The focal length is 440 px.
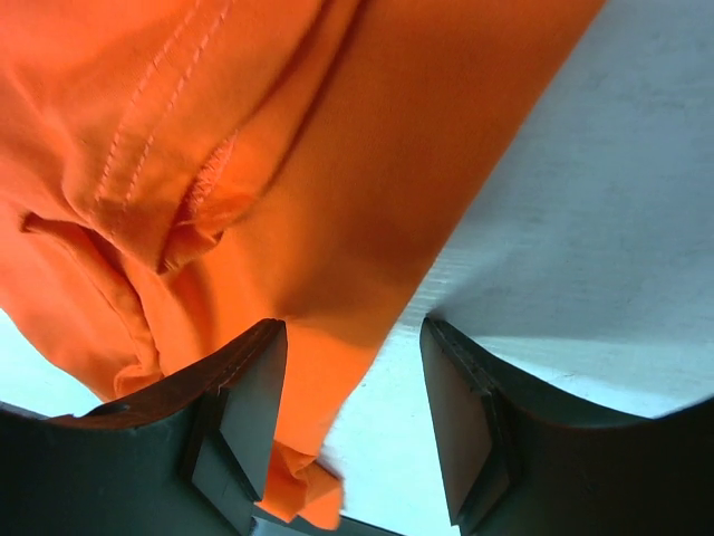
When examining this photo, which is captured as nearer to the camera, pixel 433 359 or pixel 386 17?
pixel 386 17

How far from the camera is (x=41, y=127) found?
0.419 ft

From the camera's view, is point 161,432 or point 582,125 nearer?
point 161,432

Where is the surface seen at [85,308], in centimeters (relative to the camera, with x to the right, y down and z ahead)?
(-13.1, 2.1, 21.1)

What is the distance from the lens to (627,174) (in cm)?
8.8

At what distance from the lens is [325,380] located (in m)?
0.18

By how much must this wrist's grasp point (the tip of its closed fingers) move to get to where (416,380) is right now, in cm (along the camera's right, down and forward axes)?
(2.8, 2.7, 2.8)

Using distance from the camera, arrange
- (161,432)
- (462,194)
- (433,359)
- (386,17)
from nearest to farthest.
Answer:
1. (161,432)
2. (386,17)
3. (462,194)
4. (433,359)

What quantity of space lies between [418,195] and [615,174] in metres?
0.04

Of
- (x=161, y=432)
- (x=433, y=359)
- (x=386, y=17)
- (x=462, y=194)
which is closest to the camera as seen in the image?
(x=161, y=432)

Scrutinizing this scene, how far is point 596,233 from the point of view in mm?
101

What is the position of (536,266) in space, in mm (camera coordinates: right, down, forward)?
(47, 0, 113)

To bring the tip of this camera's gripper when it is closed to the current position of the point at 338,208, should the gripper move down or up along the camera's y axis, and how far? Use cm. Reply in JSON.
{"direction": "up", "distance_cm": 3.4}

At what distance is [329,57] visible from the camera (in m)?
0.09

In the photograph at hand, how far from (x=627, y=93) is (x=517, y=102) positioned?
19 millimetres

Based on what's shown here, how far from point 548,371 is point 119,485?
0.429ft

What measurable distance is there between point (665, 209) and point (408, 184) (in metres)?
0.06

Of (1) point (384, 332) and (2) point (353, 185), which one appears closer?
(2) point (353, 185)

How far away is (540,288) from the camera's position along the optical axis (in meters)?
0.12

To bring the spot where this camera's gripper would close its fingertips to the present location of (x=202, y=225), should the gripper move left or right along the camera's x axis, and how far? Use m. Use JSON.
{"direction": "left", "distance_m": 0.041}

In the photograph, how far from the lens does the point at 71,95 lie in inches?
4.28

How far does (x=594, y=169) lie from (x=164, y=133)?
9.8 centimetres

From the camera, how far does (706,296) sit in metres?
0.10

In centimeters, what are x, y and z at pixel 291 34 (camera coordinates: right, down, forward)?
(-1.2, -4.5, 8.5)

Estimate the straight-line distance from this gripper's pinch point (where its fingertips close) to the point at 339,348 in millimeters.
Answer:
20

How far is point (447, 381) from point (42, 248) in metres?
0.18

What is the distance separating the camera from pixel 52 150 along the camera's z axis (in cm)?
13.2
